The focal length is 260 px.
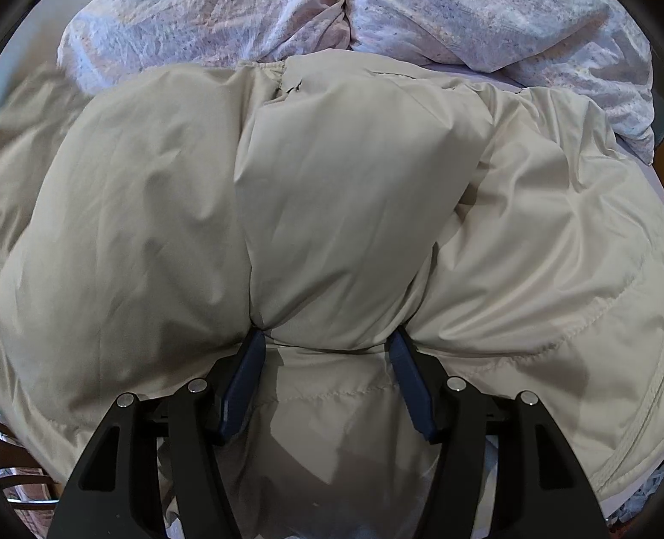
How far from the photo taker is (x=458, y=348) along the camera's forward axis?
0.313 ft

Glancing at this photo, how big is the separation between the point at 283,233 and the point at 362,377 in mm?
67

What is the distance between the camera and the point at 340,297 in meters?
0.096

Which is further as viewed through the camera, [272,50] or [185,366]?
[272,50]

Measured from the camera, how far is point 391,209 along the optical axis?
3.16 inches

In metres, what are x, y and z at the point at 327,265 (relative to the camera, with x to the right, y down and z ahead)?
(-0.002, -0.001, 0.089)

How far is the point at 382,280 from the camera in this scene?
94 mm

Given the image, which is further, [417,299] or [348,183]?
[417,299]

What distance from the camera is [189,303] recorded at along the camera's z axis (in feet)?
0.282

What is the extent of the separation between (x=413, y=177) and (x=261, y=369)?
0.096m

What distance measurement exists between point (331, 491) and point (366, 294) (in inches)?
3.27

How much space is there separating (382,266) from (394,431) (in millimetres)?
69

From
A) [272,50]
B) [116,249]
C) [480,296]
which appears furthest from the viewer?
[272,50]

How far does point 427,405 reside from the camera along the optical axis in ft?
0.226

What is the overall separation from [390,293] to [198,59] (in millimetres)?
359

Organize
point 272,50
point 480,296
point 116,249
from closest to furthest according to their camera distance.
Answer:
point 116,249 < point 480,296 < point 272,50

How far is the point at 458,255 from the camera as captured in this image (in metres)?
0.094

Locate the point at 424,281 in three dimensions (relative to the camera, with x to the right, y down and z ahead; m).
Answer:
(0.036, 0.005, 0.097)

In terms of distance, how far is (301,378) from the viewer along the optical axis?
105mm

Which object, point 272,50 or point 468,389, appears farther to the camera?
point 272,50

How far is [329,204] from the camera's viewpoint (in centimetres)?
8.2

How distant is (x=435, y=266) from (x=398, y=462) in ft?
0.275

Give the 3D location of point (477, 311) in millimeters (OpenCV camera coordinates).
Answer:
(58, 17, 93)
